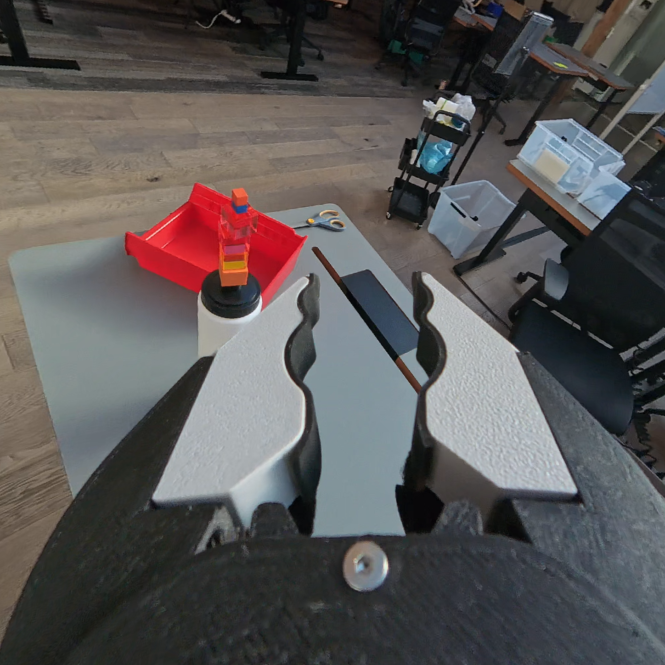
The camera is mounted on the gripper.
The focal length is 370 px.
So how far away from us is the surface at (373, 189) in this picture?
Approximately 2.59 m.
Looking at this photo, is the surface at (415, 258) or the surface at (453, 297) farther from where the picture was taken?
The more distant is the surface at (415, 258).
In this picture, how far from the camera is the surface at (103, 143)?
The depth is 2.13 m.
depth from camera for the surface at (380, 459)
Looks like 0.69 m.
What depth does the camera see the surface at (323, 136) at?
2.83 m from the camera.
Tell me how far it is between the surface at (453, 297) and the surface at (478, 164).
Just about 3.86 m.
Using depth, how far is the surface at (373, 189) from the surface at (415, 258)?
Close to 0.69 m.
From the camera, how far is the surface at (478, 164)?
Close to 3.32 m.
